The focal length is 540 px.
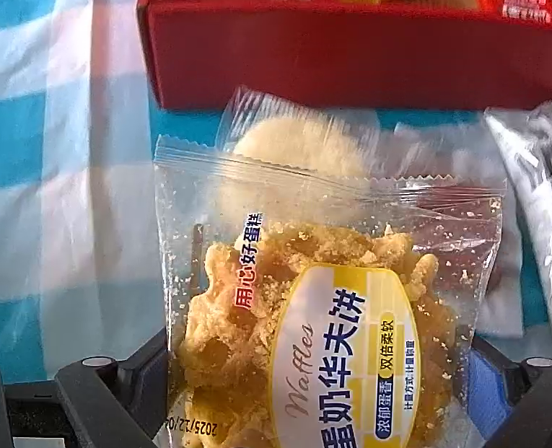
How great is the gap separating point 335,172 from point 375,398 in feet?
0.329

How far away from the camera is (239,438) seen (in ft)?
0.402

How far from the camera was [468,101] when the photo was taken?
26.1 centimetres

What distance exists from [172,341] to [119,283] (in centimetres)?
9.6

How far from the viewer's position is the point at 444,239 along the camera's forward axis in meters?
0.143

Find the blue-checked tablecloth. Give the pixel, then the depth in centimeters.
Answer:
[0,129], 24.9 centimeters

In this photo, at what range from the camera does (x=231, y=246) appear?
138 millimetres

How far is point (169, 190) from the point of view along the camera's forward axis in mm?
152

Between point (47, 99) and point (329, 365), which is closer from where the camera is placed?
point (329, 365)

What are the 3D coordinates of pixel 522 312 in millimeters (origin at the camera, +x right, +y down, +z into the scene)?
(106, 39, 216)

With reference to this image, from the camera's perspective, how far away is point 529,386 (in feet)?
0.317

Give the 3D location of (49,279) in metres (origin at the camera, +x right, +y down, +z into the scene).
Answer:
(-0.099, 0.024, 0.219)

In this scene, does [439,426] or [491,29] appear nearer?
[439,426]

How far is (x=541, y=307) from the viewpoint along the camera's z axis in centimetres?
22.2

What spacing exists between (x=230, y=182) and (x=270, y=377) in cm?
5.5

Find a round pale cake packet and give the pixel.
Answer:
(296, 151)

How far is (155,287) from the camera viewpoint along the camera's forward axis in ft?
0.728

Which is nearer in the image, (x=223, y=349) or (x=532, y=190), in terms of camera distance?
(x=223, y=349)

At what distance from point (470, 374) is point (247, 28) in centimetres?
15.6

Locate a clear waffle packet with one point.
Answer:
[325,302]
